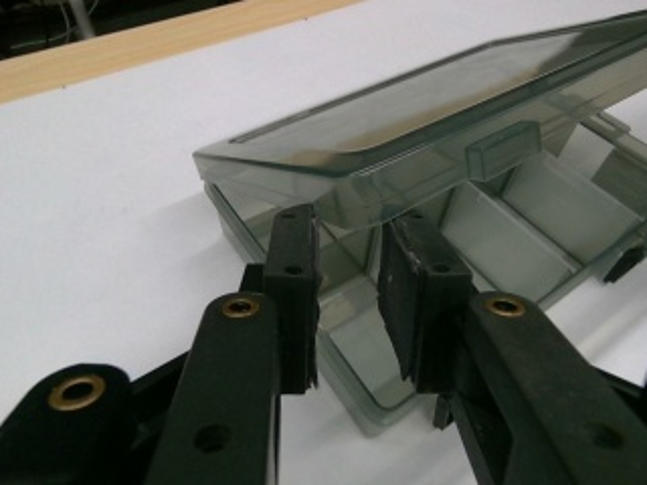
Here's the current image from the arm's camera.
further back: the spot at (x=449, y=148) or the spot at (x=23, y=126): spot at (x=23, y=126)
the spot at (x=617, y=391) vs the spot at (x=302, y=429) farther: spot at (x=302, y=429)
which farther the spot at (x=11, y=23) or the spot at (x=342, y=332): spot at (x=11, y=23)
camera-to-spot at (x=176, y=425) distance (centimeters): 5.2
true distance the spot at (x=617, y=391) to the spot at (x=302, y=429) (centimeters): 12.7
